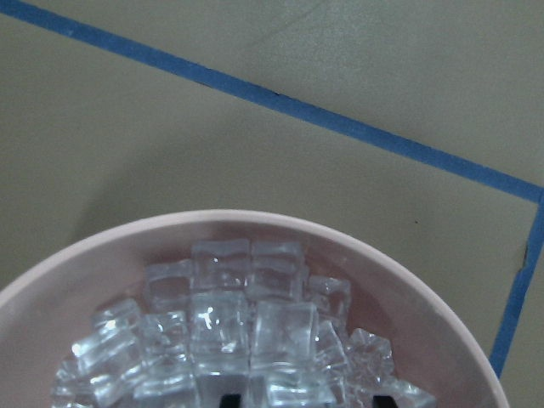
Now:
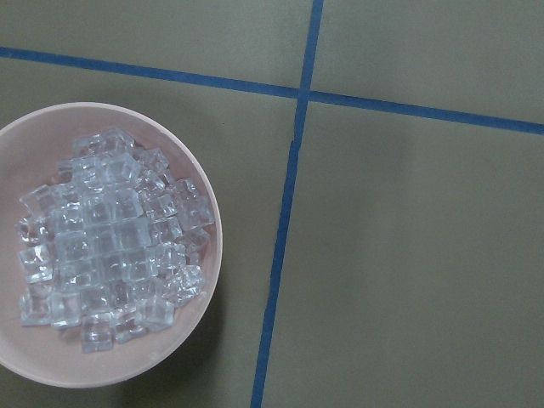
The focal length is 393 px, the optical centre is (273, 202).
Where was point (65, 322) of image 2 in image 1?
out of view
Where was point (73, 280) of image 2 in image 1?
out of view
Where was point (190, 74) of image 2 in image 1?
[378, 131]
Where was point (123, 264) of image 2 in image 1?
out of view
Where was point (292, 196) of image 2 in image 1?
[505, 359]
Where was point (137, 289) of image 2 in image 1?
out of view
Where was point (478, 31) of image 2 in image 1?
out of view
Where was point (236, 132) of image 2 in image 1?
[436, 240]
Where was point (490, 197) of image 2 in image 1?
out of view
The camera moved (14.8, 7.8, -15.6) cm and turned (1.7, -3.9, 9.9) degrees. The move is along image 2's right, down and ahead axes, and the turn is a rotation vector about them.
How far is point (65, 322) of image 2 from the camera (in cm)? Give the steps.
Match in image 1: out of view, so can't triangulate
Estimated depth ≈ 31.4 cm
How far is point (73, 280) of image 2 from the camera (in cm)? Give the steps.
Match in image 1: out of view, so can't triangulate
Estimated depth ≈ 31.8 cm
